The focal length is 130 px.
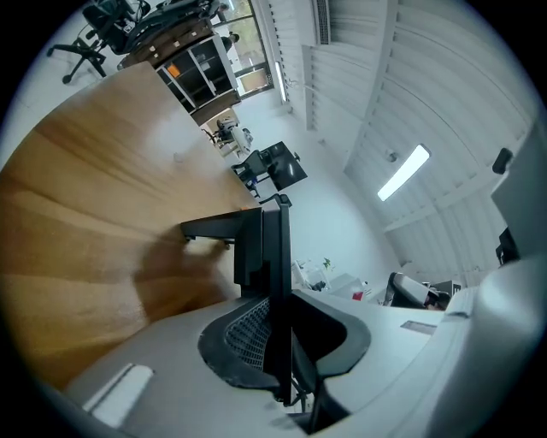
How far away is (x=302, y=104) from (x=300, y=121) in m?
0.653

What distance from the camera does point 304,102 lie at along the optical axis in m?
2.368

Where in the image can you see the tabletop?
(94, 197)

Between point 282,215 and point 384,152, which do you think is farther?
point 384,152

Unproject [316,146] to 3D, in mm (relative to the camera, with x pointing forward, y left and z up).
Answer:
(2860, -1027, 1808)

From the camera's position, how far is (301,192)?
8.375 feet

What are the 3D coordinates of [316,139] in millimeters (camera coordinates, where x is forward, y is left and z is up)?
(2935, -1075, 2091)

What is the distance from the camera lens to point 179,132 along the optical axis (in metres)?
0.170

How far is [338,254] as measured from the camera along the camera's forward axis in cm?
216.1

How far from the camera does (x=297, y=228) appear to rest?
2.371 metres

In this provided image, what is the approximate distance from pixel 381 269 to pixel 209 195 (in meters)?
2.979

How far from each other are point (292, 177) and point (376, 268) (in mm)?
2387

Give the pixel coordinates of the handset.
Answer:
[246, 337]

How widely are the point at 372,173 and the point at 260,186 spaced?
7.247 feet

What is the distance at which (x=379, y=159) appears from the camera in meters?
1.684

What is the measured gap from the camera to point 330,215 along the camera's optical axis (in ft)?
7.747

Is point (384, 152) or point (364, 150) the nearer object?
point (384, 152)

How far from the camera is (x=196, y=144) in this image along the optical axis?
228 mm

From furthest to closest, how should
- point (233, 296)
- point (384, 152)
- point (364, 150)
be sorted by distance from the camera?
point (364, 150)
point (384, 152)
point (233, 296)
